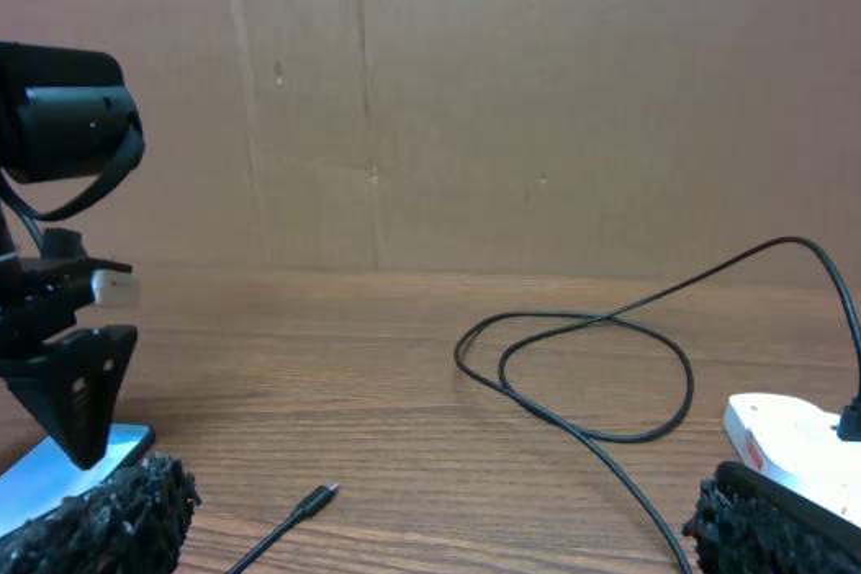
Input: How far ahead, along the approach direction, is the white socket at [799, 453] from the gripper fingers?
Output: 0.159 metres
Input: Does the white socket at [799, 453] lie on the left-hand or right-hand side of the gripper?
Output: Right
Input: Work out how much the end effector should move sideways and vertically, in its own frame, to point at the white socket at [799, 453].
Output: Right: 0.193 metres, down: 0.132 metres
